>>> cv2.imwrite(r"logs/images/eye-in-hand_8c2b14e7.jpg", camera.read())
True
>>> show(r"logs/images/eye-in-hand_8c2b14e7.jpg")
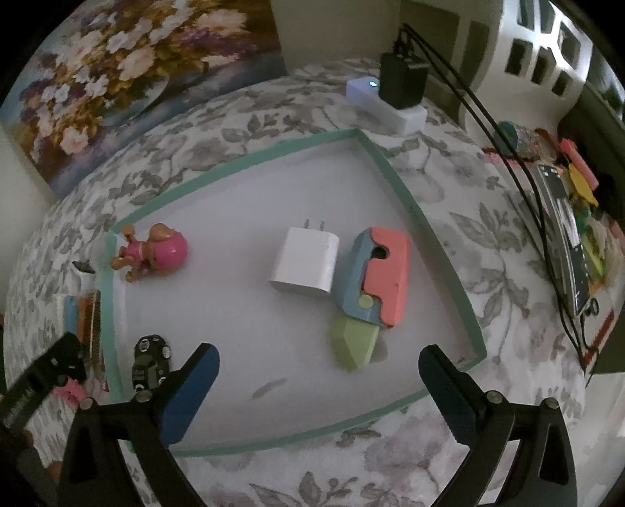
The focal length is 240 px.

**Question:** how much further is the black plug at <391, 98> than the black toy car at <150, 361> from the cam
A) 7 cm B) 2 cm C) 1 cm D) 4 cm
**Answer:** A)

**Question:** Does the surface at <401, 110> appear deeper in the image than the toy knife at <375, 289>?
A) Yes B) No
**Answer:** A)

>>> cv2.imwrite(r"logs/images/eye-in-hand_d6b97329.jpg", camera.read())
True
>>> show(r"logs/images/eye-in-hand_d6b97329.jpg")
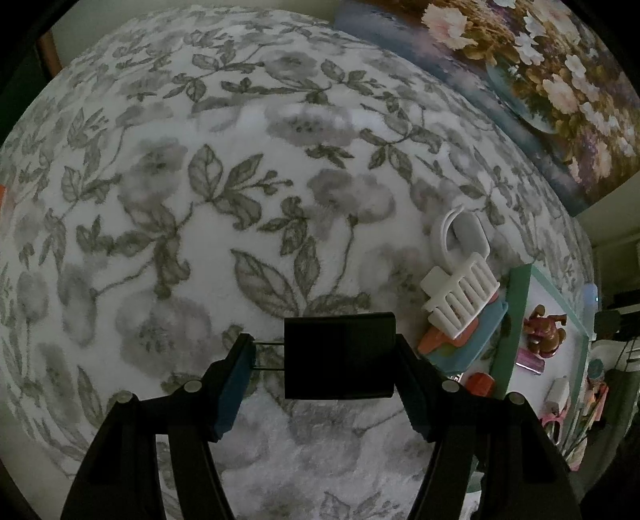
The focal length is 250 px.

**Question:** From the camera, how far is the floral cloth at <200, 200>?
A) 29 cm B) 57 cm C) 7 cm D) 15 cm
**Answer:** D)

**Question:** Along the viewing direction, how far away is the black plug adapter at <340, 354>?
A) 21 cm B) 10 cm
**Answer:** B)

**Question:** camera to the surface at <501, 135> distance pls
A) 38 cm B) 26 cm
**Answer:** B)

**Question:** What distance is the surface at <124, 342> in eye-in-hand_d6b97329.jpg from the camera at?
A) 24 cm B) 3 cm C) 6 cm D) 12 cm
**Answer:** D)

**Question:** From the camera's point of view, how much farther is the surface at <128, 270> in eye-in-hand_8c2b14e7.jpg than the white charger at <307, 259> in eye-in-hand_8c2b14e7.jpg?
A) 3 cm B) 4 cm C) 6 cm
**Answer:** B)

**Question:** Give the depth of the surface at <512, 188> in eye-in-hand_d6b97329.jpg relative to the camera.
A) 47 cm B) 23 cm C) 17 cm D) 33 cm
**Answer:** B)

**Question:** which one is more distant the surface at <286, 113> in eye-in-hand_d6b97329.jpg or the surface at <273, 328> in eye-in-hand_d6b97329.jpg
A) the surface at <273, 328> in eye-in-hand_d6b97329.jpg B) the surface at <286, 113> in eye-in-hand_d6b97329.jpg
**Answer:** B)

